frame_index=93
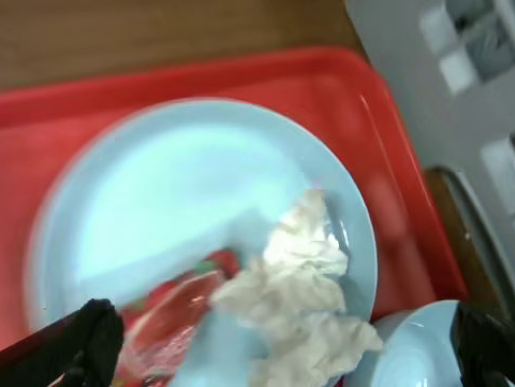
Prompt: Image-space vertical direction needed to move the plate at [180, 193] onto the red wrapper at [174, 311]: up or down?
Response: Down.

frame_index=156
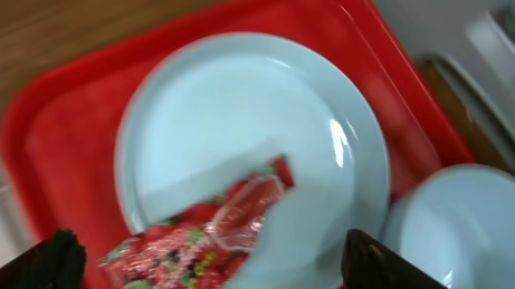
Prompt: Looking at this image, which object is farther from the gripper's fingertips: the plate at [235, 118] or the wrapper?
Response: The plate.

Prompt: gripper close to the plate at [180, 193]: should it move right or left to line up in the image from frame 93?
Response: Left.

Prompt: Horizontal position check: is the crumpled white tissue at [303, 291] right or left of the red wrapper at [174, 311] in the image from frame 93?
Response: Right.

